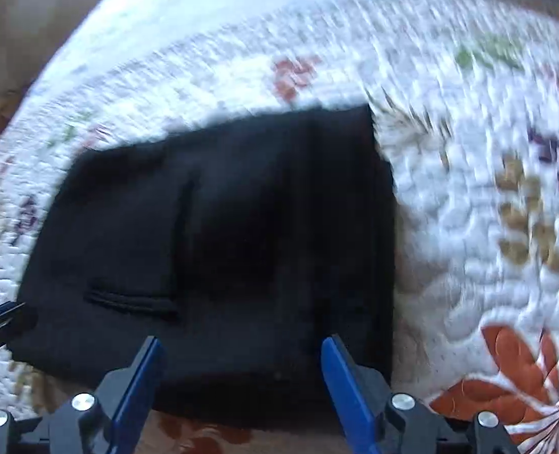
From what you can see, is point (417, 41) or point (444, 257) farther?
point (417, 41)

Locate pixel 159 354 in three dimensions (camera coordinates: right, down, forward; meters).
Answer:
(-0.043, 0.045, 0.099)

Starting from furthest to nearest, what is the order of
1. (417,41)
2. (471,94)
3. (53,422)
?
(417,41) → (471,94) → (53,422)

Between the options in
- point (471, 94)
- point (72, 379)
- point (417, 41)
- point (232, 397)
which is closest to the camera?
point (232, 397)

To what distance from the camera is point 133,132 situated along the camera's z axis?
0.328m

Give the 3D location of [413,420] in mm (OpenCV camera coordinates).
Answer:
(36, 48, 63)

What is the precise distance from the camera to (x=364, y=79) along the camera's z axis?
265 millimetres

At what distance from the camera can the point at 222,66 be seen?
1.161 ft

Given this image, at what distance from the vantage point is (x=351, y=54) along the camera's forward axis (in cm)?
29.5

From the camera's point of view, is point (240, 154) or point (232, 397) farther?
point (240, 154)

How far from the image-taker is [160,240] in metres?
0.172

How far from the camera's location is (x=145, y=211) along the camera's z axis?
0.607 feet

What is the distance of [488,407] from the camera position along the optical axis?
0.117 m

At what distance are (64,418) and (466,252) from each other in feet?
0.661

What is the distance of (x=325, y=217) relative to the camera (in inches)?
5.93

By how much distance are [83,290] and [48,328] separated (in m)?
0.046

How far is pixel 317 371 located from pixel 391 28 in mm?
380

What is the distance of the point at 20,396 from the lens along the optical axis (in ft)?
0.639

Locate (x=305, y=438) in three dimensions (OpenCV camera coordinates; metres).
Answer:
(0.017, 0.114, 0.141)

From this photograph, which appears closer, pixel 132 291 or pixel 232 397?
pixel 232 397

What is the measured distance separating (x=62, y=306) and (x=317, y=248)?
18.4 centimetres

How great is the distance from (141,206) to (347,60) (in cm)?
25.0

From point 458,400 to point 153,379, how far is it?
149 mm
